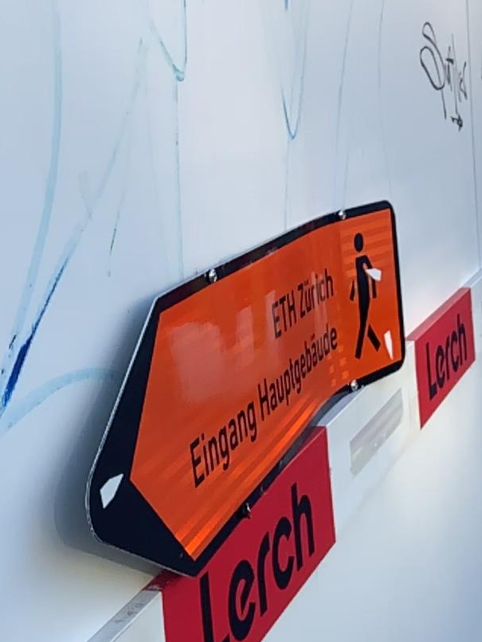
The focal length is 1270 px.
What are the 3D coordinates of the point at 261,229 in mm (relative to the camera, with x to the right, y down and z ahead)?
(23, -103, 1441)

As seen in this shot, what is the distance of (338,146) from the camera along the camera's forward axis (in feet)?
5.58

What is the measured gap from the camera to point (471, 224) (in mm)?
2547

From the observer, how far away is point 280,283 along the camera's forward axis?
145cm

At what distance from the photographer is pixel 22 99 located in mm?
936

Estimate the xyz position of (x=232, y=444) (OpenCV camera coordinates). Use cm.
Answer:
(-1, 12, 128)

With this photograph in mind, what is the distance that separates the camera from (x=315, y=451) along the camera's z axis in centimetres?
155

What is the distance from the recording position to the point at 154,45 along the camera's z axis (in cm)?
115

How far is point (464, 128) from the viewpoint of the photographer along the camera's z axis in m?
2.51

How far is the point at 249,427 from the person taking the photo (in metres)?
1.34

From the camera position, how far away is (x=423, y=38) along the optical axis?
7.02 ft

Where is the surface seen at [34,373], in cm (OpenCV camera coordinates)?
(-15, 4, 96)
